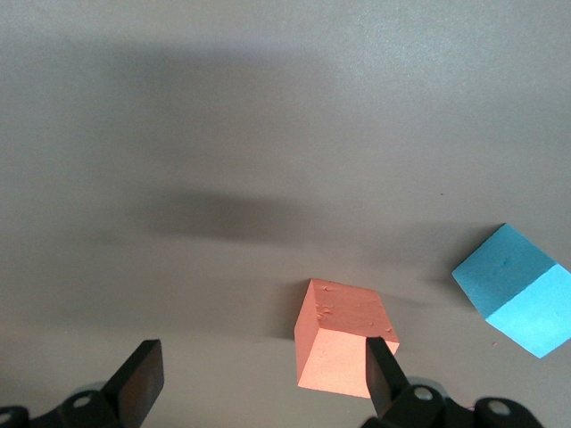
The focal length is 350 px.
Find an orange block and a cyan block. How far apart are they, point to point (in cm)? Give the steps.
Orange block: pixel (340, 314), depth: about 25.7 cm
Cyan block: pixel (516, 285), depth: about 23.3 cm
Gap across the image: about 11.9 cm
Depth gap = 25.7 - 23.3 = 2.4 cm
Distance = sqrt(gap across the image^2 + depth gap^2) = sqrt(11.9^2 + 2.4^2) = 12.1 cm
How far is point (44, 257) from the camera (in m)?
0.285
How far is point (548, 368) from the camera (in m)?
0.333
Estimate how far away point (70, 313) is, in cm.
31.0
